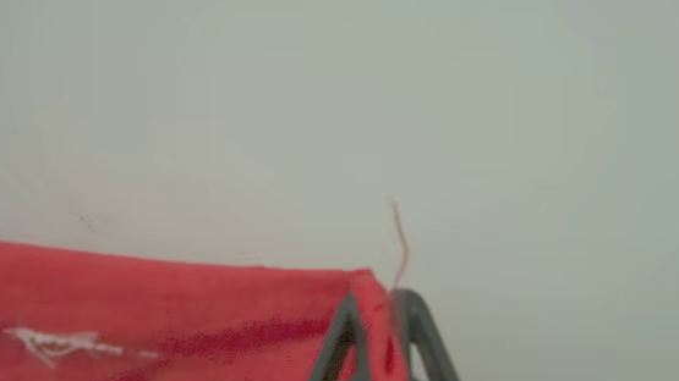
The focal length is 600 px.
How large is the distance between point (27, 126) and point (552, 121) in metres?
0.17

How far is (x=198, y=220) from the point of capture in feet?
0.67

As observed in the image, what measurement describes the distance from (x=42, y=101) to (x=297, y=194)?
0.09 m

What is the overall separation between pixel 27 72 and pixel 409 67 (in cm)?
12.1

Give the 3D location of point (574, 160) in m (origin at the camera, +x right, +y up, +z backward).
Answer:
(0.074, 0.010, -0.187)

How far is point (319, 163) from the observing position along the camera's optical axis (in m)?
0.20

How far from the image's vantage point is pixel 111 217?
206 mm

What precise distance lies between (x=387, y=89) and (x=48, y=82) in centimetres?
10.8

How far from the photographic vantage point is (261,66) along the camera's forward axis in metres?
0.19

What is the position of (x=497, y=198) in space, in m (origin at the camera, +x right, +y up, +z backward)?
(0.051, -0.002, -0.191)

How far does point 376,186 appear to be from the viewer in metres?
0.20

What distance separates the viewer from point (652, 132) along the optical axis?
18.3 cm

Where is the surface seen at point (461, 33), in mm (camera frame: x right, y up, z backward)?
(37, 47, -185)

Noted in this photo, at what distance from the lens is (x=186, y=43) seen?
194 millimetres

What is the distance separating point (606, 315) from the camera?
0.636 ft

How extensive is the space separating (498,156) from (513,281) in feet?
0.14

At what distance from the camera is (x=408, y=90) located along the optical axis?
18.9 centimetres

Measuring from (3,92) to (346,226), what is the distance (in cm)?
11.9
